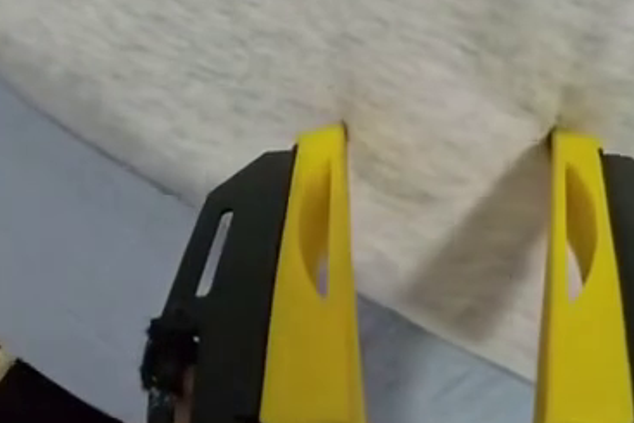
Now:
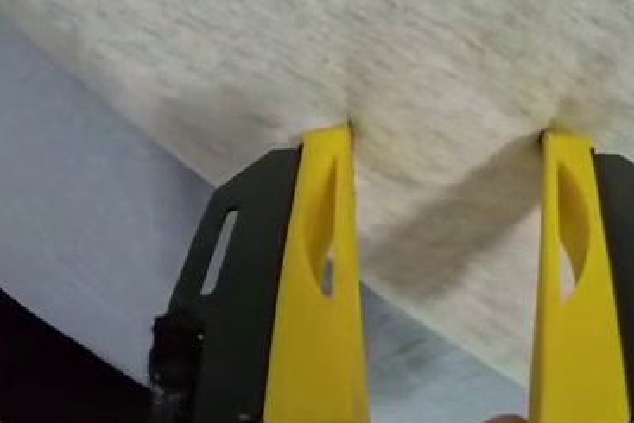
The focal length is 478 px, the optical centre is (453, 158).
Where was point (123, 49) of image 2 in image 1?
[141, 108]
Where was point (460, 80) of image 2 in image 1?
[459, 86]
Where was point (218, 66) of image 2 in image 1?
[231, 110]
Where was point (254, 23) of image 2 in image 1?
[259, 63]
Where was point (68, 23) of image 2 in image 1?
[87, 91]
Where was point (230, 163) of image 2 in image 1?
hidden
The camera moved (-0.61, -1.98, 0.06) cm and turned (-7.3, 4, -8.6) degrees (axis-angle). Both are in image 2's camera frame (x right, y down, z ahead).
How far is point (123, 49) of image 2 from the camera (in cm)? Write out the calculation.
Match in image 1: (141, 108)
Lens distortion: too large to triangulate
Depth ≈ 16.2 cm
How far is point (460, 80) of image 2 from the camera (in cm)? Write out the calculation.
Match in image 1: (459, 86)
Lens distortion: small
Without the rotation = (459, 86) rotated by (7.3, -4, 8.6) degrees = (441, 22)
Shift in y = 22 - 80 = -58 px
Pixels from centre = 22 - 158 = -136 px
Depth = (focal length × move down - pixels from centre × move ahead) / shift = (478 × (-1.98) - (-136) × 0.06) / (-58) = (-946.44 - (-8.16)) / (-58) = -938.28 / (-58) = 16.2 cm
